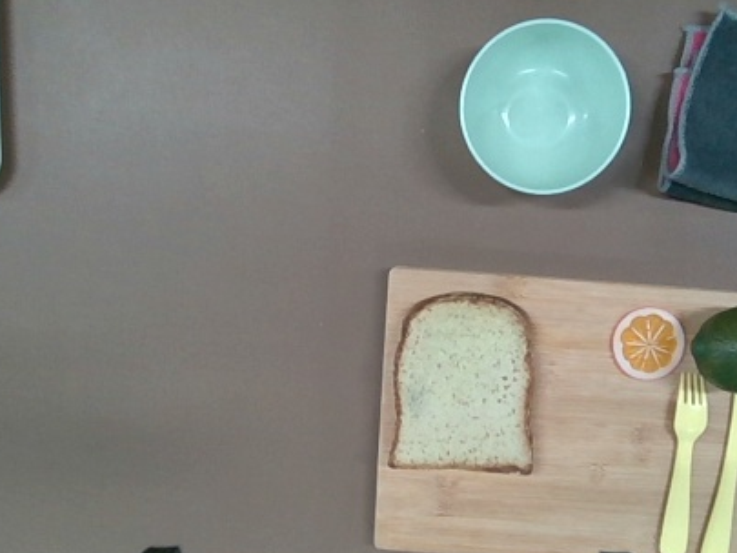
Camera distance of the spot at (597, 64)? 493 millimeters
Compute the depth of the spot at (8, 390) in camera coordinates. 625 millimeters
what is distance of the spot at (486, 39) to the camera 542 millimeters
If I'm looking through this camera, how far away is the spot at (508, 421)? 554 millimeters
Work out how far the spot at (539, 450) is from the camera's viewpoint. 556 millimeters
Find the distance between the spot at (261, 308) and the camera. 588 millimeters
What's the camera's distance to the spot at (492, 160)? 516 millimeters
